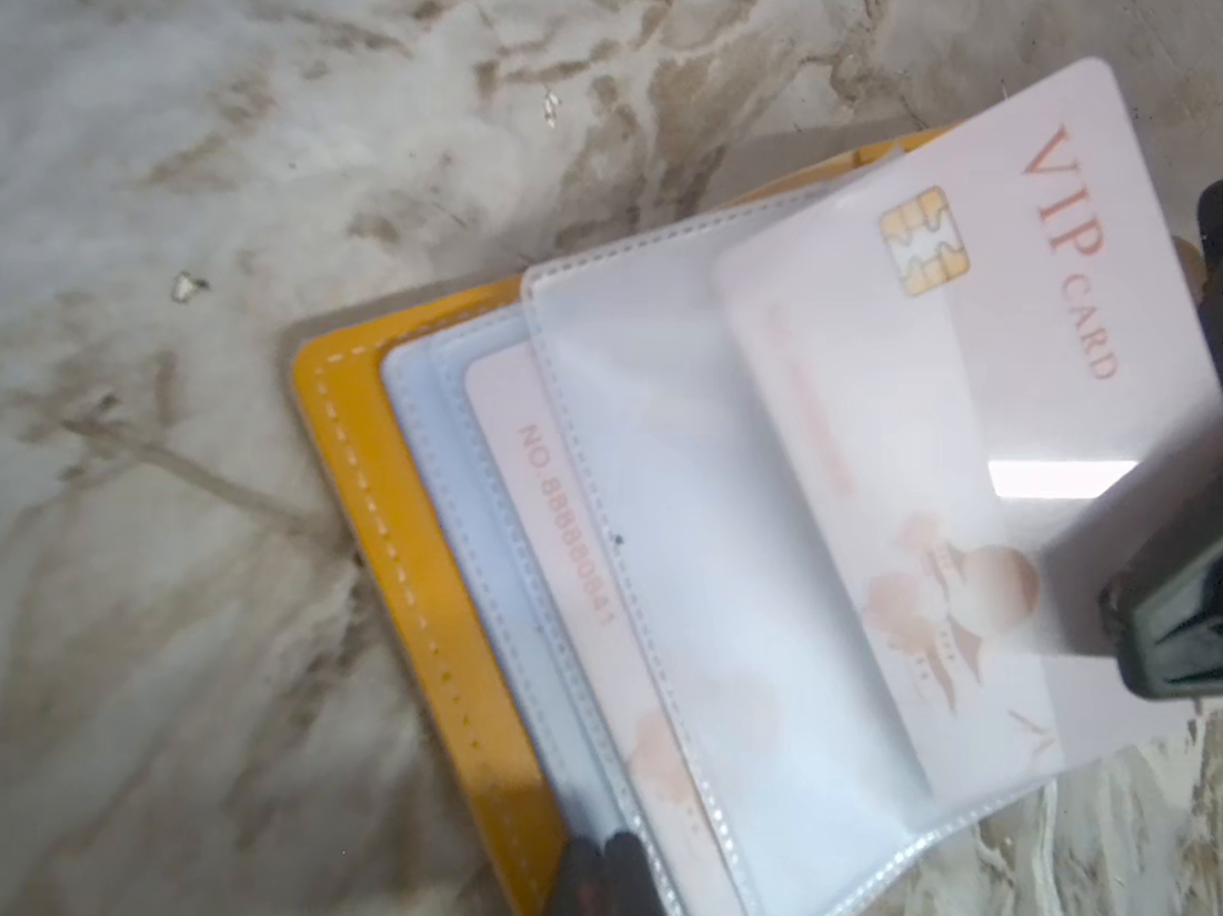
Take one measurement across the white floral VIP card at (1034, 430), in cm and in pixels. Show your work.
Real size ≈ 5.6 cm
Edges: (818, 524), (1207, 355)
Size in the image = √((1207 - 818)² + (524 - 355)²) = 424 px
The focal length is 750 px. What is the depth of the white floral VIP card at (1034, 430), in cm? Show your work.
Distance from the camera = focal length × real size / size in the image = 750 × 5.6 / 424 = 9.9 cm
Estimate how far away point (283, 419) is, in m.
0.094
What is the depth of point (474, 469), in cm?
9.4
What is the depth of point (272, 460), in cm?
9.2
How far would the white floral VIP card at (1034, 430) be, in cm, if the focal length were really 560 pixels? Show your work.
Distance from the camera = focal length × real size / size in the image = 560 × 5.6 / 424 = 7.4 cm
